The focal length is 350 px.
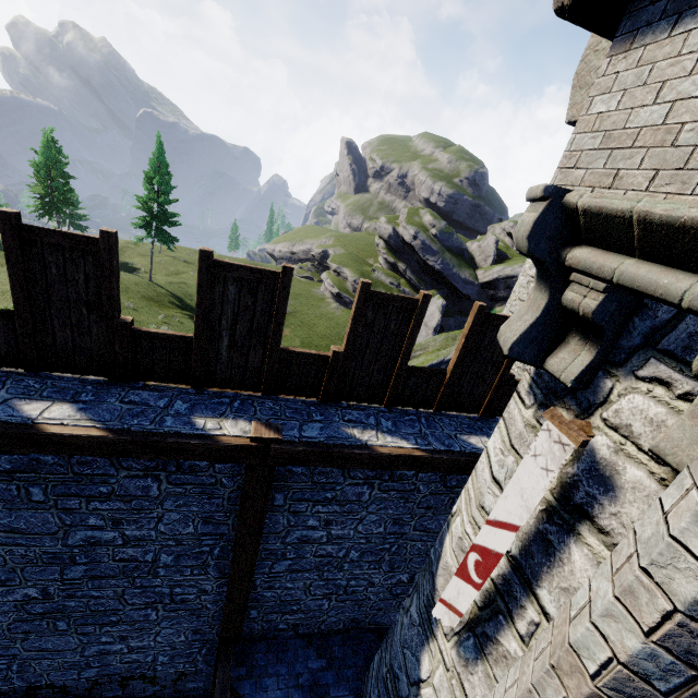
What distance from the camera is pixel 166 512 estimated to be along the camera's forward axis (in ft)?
16.0

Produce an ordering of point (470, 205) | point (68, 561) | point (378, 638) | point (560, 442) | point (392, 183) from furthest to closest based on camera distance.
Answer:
point (392, 183)
point (470, 205)
point (378, 638)
point (68, 561)
point (560, 442)

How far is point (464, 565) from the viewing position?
357 centimetres

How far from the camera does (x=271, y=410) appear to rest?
16.7 feet

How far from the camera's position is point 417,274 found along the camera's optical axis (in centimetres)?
5300

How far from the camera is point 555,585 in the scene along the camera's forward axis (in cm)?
287

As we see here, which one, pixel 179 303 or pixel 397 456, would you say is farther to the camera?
pixel 179 303

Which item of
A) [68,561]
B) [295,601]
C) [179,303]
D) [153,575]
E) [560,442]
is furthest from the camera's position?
[179,303]

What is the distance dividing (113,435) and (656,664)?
4.87 metres

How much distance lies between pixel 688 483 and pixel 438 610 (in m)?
3.16

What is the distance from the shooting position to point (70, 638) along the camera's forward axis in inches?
228

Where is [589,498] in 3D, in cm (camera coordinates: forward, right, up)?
(270, 186, -116)

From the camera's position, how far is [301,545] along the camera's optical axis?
5.74 meters

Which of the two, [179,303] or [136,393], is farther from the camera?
[179,303]

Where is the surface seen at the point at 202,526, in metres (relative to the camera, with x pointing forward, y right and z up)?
(5.13, -2.16, -2.61)

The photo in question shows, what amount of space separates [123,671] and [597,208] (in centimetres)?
1003

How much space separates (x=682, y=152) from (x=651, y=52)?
0.80m

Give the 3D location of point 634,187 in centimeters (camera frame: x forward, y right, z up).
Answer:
(219, 179, 101)

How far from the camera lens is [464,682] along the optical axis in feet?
12.3

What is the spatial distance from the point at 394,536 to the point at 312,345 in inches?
1472

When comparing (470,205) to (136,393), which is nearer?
(136,393)

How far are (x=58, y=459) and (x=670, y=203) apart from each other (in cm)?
612

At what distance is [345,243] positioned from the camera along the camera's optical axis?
62250 mm
